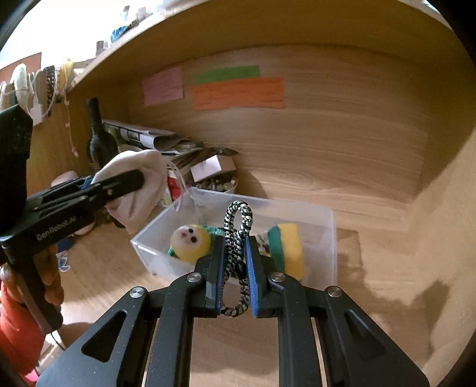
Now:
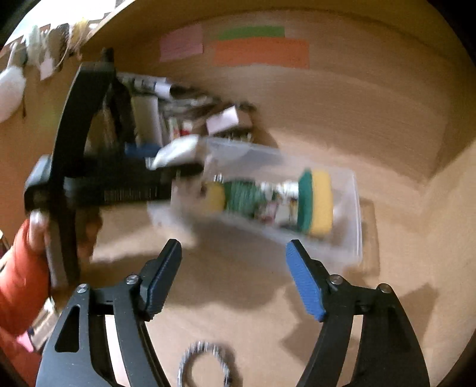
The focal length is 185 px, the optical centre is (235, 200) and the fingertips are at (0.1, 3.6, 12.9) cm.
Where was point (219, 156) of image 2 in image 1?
[205, 202]
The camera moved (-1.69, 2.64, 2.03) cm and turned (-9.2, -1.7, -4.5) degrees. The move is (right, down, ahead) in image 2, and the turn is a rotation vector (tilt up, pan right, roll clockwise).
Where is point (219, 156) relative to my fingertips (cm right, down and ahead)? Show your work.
Match in image 1: (205, 202)
Lens distortion: too large to triangulate
Depth by eye: about 32.4 cm
Right of the camera: about -2.8 cm
Down from the camera: about -7.9 cm
From the fingertips = (right, down, depth) - fingertips = (-2.8, -7.9, 32.4) - (0.1, 3.6, 12.9) = (-2.9, -11.5, 19.5) cm
Between the fingers? no
